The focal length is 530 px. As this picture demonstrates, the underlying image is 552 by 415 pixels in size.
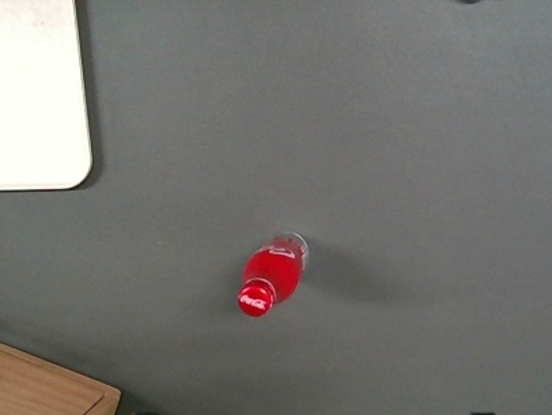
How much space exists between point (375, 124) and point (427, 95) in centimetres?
6.4

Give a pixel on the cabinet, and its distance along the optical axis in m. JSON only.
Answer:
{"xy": [23, 412], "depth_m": 0.573}

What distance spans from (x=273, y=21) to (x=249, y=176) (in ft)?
0.552

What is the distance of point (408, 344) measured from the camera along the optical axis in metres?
0.603

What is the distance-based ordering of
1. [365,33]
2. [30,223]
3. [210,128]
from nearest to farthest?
[365,33] < [210,128] < [30,223]

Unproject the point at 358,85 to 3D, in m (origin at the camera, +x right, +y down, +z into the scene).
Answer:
(0.090, -0.133, 0.574)

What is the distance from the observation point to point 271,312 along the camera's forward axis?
61.9 cm

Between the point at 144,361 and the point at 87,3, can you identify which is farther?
the point at 144,361

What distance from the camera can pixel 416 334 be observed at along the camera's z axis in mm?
600

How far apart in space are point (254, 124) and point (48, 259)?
11.52 inches

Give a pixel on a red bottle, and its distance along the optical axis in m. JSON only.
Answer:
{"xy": [272, 276], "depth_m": 0.478}

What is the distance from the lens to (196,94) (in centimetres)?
60.0

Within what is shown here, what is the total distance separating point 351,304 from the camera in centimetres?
60.5

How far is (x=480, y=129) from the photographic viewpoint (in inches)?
22.03

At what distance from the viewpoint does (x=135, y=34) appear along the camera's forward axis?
0.603 metres

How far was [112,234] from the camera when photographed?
63.6cm

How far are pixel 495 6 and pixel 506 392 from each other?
1.456 feet

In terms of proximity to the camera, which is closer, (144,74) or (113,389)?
(144,74)

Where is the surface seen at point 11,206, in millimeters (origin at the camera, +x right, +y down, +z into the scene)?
(-302, 0, 644)
